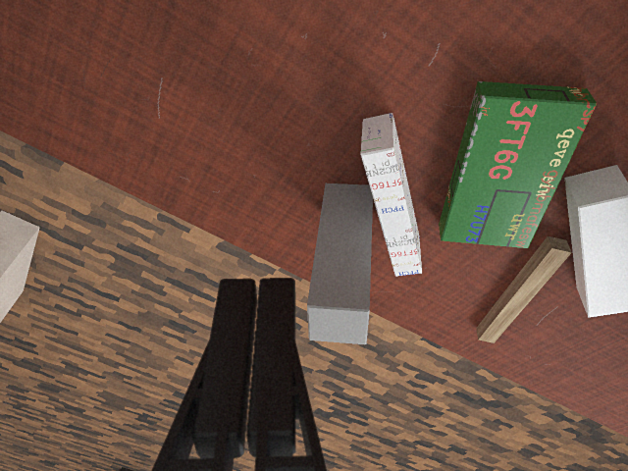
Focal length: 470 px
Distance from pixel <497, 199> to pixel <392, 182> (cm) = 6.9
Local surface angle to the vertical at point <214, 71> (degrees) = 90
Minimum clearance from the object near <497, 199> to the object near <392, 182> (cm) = 1.4
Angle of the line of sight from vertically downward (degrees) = 44
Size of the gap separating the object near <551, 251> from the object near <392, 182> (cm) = 7.8
